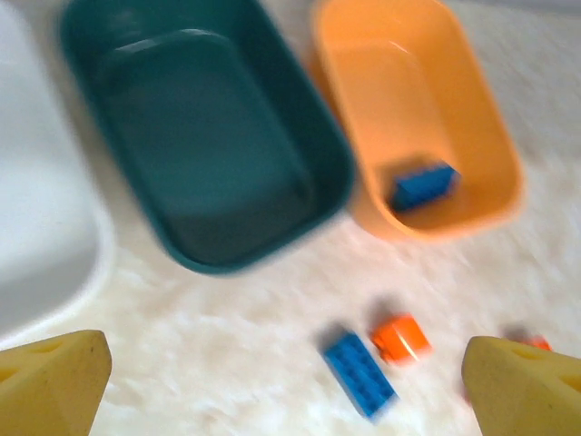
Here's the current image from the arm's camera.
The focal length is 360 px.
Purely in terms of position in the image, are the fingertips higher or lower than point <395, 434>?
Higher.

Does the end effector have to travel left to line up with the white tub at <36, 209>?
yes

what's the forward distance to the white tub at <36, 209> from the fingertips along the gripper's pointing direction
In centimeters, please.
Approximately 17.9 centimeters.

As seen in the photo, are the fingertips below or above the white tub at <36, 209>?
Below.

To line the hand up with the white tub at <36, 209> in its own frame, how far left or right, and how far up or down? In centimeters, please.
Left: 19.4 centimeters, then down: 4.0 centimeters.

